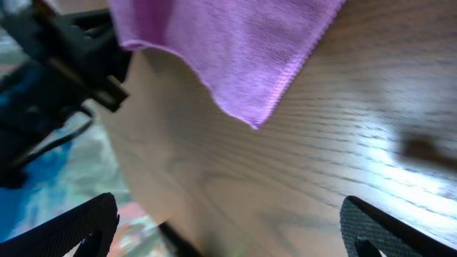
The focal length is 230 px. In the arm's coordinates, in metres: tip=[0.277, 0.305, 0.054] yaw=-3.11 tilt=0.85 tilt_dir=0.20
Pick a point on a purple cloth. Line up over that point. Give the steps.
Purple cloth: pixel (245, 41)
Going straight down, the gripper lands at: (314, 147)
Error right in the picture: about -0.057 m
Error up in the picture: about 0.051 m
Picture right, in the arm's axes = (cos(yaw), sin(yaw)) = (cos(-3.11), sin(-3.11)) = (-1.000, -0.032)
Picture up, in the arm's axes = (-sin(yaw), cos(yaw)) = (0.032, -1.000)
Move = error right * picture right + error up * picture up = -0.057 * (-1.000, -0.032) + 0.051 * (0.032, -1.000) = (0.059, -0.049) m
Goal = tip + move = (0.277, 0.305) + (0.059, -0.049) = (0.336, 0.256) m
Length of the move = sqrt(0.059^2 + (-0.049)^2) = 0.077 m
Already lined up (within 0.02 m)? 0.077 >= 0.02, so no
